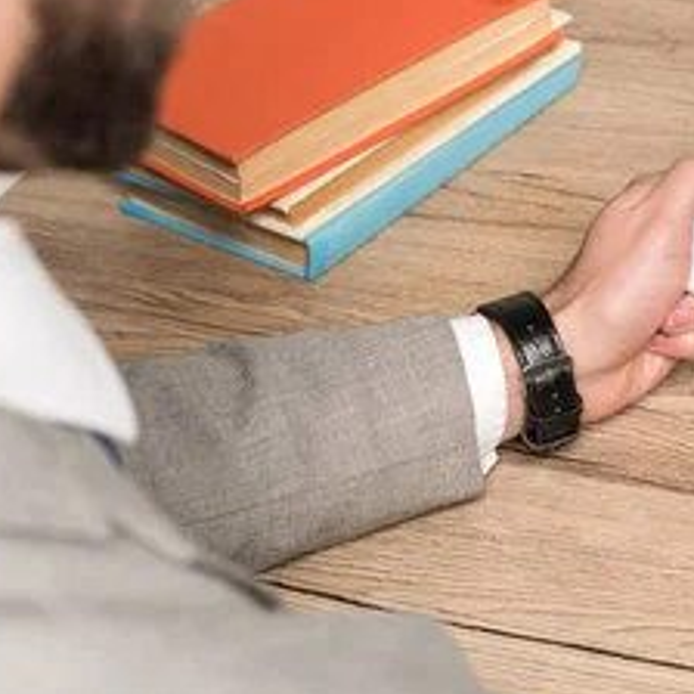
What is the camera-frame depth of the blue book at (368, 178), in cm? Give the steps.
Edge pixels: (120, 210), (581, 69)
True span across the view ≈ 33.7 cm
Span in the image = √((581 - 120)² + (210 - 69)²) = 482 px
Focal length ≈ 2060 px
Distance = focal length · true span / span in the image = 2060 · 33.7 / 482 = 144.0 cm
